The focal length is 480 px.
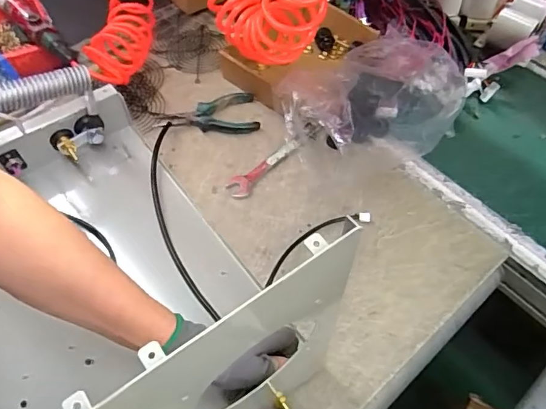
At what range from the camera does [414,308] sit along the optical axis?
581mm

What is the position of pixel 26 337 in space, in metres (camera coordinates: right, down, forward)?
(-0.280, 0.152, 0.555)

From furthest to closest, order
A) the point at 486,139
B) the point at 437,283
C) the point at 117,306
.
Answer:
the point at 486,139 > the point at 437,283 > the point at 117,306

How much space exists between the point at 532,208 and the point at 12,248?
0.631m

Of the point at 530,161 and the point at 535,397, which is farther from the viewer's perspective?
the point at 530,161

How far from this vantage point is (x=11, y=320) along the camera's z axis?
0.563m

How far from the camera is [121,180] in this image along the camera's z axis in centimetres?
69.5

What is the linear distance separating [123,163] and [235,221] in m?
0.186

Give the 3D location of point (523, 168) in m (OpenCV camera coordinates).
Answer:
(0.371, -0.054, 0.704)

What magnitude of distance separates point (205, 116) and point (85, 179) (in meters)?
0.194

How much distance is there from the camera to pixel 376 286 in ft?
1.955

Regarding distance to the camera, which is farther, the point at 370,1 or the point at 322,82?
the point at 370,1

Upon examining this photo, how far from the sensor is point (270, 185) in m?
0.683

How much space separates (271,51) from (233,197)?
202 mm

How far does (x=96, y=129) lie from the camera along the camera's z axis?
656mm

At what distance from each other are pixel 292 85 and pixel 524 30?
0.446 metres

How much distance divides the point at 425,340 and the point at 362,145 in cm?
29.2

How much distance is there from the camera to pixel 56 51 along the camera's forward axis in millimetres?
723

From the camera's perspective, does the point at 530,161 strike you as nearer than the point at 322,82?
No

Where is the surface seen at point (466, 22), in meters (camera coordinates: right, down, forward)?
(0.351, -0.330, 0.863)

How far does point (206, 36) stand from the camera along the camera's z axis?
2.823 ft

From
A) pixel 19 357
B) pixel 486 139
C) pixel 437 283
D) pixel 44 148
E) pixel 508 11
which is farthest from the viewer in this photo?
pixel 508 11

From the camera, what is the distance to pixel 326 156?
2.311 feet
